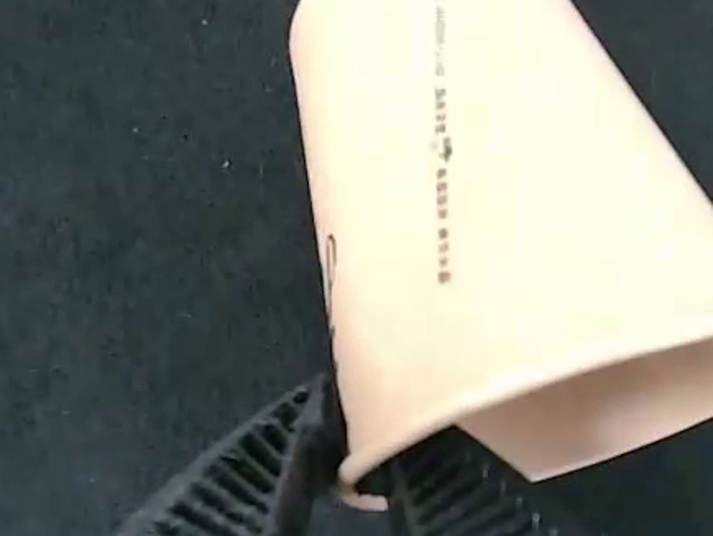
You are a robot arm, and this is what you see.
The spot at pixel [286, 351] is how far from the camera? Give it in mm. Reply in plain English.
Its depth is about 178 mm.
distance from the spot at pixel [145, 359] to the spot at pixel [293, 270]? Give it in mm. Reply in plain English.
Close to 40 mm.
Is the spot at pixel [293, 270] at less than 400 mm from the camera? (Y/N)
Y
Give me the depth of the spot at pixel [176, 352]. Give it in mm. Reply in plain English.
Depth: 176 mm.
